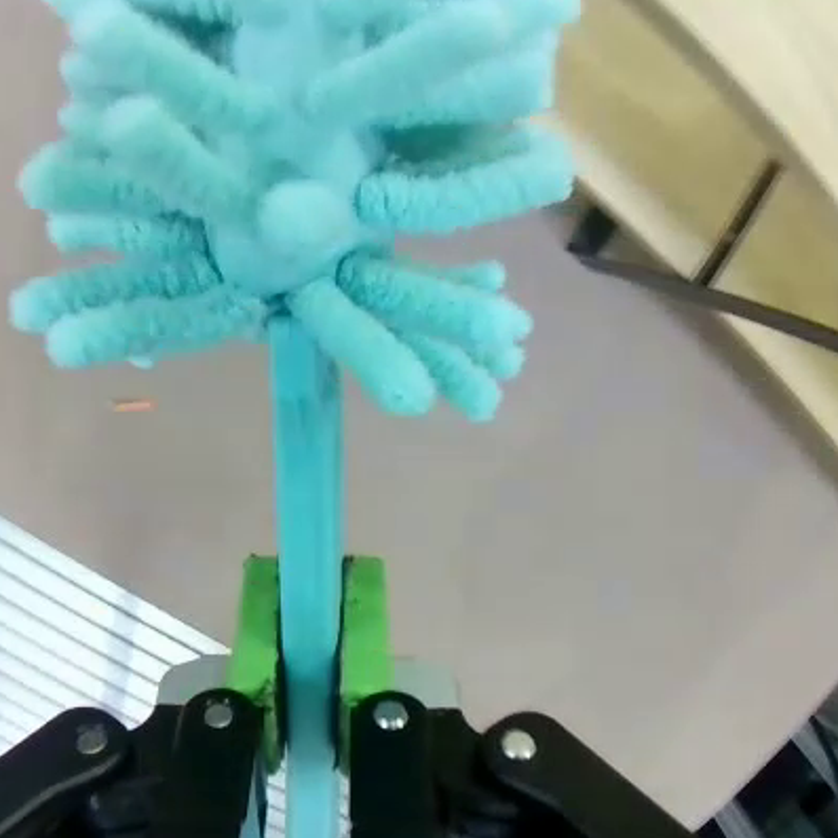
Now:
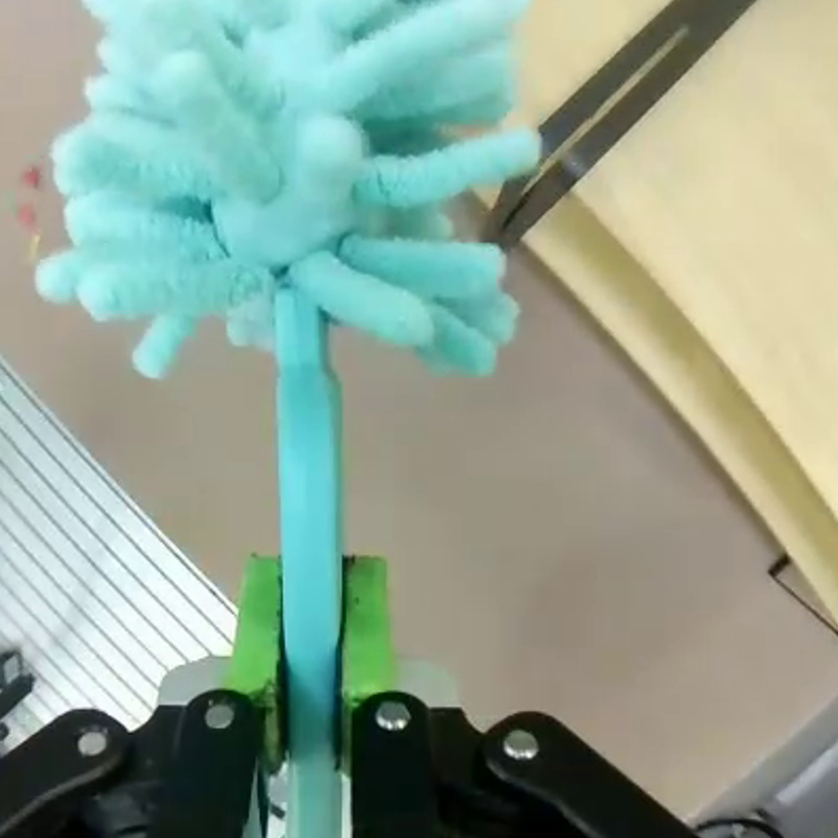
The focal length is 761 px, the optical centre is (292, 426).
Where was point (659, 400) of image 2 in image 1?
[748, 386]
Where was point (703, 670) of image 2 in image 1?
[790, 619]
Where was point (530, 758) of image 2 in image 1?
on the gripper
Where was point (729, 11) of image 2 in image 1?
out of view
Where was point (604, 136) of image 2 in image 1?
out of view
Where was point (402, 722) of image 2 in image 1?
on the gripper
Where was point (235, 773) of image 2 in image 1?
on the gripper
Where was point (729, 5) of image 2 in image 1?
out of view
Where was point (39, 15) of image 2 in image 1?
out of view
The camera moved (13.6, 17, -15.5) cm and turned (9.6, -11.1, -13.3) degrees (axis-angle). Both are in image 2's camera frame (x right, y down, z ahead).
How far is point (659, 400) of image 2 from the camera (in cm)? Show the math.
In image 1: (748, 386)
Lens distortion: too large to triangulate
Depth by eye ~ 60.7 cm
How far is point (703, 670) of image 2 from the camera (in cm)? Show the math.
In image 1: (790, 619)
Lens distortion: too large to triangulate
Depth by eye ~ 63.0 cm
